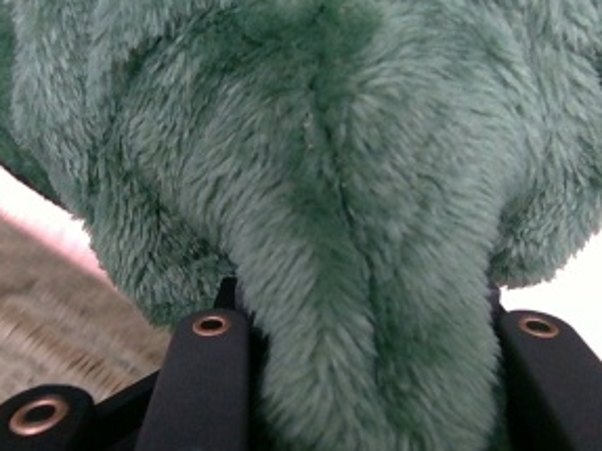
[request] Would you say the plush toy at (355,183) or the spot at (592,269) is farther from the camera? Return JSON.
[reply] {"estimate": "spot at (592,269)"}
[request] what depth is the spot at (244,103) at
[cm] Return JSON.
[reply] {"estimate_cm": 7.5}
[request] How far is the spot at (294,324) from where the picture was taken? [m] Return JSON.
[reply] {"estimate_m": 0.069}
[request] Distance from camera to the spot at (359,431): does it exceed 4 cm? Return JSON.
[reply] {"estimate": true}
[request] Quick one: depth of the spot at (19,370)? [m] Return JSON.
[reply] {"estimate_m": 0.271}
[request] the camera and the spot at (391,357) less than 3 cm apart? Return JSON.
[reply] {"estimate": false}
